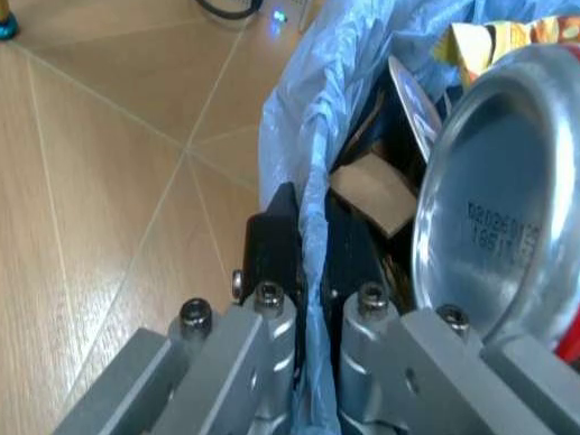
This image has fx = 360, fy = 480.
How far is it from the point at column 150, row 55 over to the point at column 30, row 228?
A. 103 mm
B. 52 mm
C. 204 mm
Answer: C. 204 mm
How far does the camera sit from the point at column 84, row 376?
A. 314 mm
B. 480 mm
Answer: A. 314 mm
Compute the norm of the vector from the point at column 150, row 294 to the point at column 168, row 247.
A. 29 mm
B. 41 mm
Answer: B. 41 mm
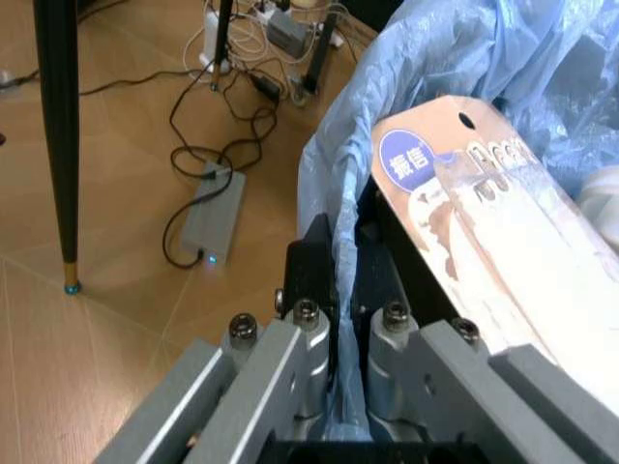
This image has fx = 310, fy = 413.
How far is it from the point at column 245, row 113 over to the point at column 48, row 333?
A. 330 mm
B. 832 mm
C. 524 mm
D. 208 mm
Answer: B. 832 mm
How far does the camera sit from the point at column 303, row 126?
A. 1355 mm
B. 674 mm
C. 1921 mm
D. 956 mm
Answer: A. 1355 mm
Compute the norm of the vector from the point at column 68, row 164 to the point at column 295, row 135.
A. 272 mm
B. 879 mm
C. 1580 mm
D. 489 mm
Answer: B. 879 mm
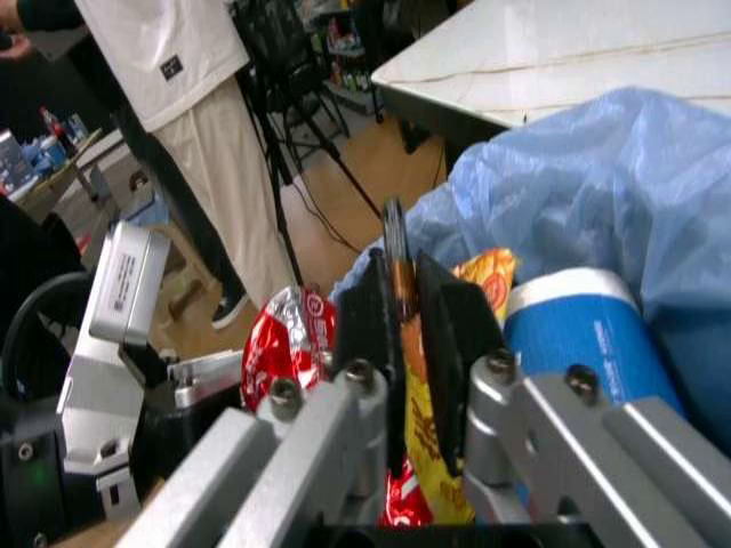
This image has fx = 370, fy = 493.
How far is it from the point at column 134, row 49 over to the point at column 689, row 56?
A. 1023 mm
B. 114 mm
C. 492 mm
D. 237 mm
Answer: A. 1023 mm
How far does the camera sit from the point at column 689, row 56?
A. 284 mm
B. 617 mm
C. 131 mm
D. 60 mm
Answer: A. 284 mm
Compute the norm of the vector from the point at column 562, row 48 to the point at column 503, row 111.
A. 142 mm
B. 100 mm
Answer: B. 100 mm
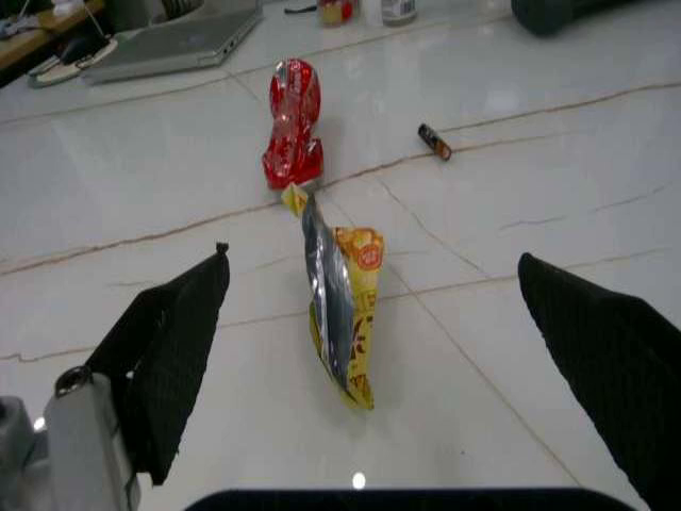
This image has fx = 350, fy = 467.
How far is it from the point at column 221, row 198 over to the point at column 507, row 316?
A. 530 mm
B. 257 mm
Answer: B. 257 mm
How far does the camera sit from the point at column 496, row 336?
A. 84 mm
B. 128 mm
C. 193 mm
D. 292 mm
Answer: C. 193 mm
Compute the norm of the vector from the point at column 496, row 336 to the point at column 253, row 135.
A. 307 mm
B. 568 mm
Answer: A. 307 mm
